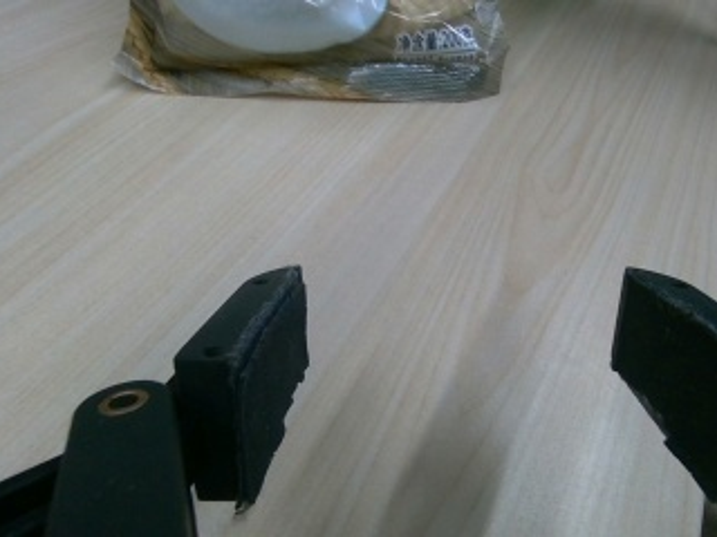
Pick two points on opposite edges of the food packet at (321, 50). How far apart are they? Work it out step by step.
Actual span ≈ 14.8 cm
Edge pixels: (122, 50), (505, 50)
Span in pixels = 505 - 122 = 383 px
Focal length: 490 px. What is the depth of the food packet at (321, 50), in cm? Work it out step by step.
Distance = focal length · actual span / span in pixels = 490 · 14.8 / 383 = 18.9 cm
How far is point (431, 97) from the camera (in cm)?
19.8
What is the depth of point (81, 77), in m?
0.18
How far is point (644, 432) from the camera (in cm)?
13.8
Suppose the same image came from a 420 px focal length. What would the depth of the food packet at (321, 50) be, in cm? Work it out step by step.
Distance = focal length · actual span / span in pixels = 420 · 14.8 / 383 = 16.2 cm
